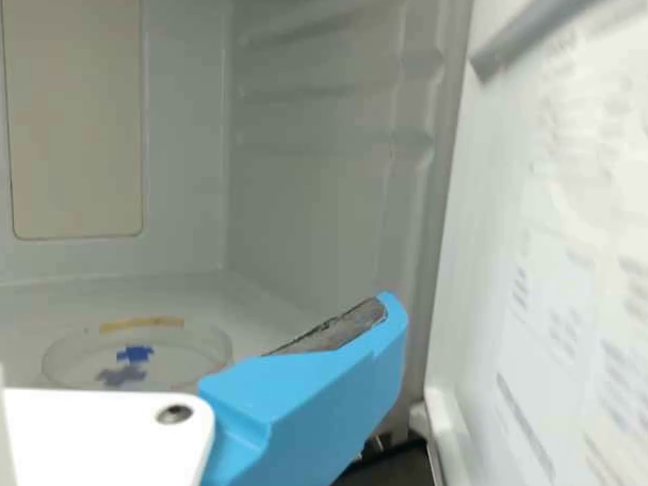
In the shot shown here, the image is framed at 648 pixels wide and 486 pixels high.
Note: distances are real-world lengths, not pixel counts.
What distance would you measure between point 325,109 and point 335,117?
0.044 ft

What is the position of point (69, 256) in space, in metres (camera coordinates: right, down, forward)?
(-0.224, 0.012, 0.414)

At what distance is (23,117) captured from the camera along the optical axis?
14.79 inches

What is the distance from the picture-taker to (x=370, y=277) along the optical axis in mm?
305

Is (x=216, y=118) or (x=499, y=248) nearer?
(x=499, y=248)

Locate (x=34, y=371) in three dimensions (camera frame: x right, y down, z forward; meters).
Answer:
(-0.169, 0.075, 0.276)

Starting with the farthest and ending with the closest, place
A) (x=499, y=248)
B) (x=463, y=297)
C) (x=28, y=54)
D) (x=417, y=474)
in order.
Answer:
1. (x=28, y=54)
2. (x=417, y=474)
3. (x=463, y=297)
4. (x=499, y=248)

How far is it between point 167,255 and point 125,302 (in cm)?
8.3

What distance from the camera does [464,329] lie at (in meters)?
0.213

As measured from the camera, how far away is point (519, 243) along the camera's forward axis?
150 mm

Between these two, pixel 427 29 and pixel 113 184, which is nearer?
pixel 427 29

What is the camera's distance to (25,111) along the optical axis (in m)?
0.375

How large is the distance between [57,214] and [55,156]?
0.050 metres

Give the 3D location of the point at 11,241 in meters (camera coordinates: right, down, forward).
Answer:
(-0.259, -0.001, 0.390)

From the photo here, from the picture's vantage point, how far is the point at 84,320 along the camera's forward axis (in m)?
0.341

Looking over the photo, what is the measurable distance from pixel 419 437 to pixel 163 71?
364 mm

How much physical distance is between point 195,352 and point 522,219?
0.230m

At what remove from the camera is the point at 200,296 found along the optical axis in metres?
0.404

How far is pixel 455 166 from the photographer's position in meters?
0.238

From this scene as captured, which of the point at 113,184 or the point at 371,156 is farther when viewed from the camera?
the point at 113,184

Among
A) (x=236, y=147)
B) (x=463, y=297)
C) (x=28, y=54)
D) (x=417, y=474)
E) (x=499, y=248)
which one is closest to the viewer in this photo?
(x=499, y=248)

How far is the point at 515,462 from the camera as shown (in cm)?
14.1

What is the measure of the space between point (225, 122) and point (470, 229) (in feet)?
1.028
